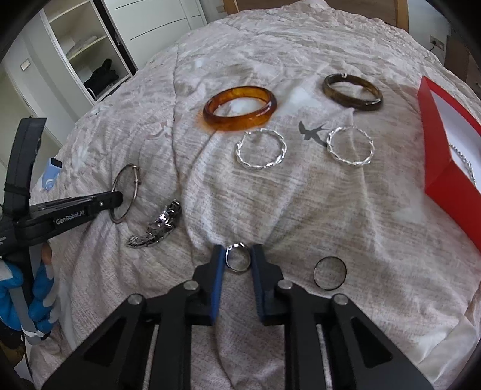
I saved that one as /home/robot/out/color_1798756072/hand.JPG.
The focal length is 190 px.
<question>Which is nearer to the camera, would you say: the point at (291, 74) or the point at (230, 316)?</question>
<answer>The point at (230, 316)</answer>
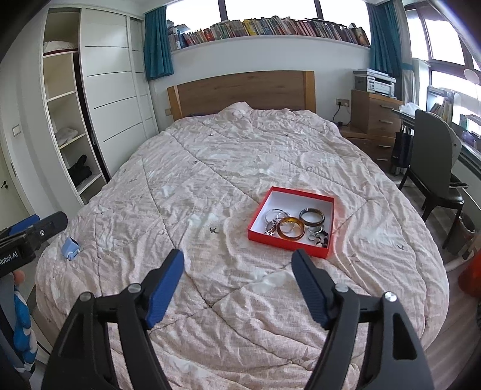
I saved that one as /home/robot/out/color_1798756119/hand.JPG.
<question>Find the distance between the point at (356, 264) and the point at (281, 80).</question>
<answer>1806 millimeters</answer>
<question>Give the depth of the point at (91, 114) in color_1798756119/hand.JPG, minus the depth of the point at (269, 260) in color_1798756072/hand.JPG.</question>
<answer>847 millimeters</answer>
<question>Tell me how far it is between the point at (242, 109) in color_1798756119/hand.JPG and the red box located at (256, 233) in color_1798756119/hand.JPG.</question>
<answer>1323 millimeters</answer>
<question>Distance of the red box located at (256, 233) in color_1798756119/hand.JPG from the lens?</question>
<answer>437 millimeters</answer>
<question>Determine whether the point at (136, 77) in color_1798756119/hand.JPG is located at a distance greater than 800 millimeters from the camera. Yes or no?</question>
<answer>Yes</answer>
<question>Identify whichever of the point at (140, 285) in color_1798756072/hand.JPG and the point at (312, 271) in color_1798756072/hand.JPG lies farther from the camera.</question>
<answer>The point at (140, 285) in color_1798756072/hand.JPG</answer>
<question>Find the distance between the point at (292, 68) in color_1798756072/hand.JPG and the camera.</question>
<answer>201 millimeters</answer>
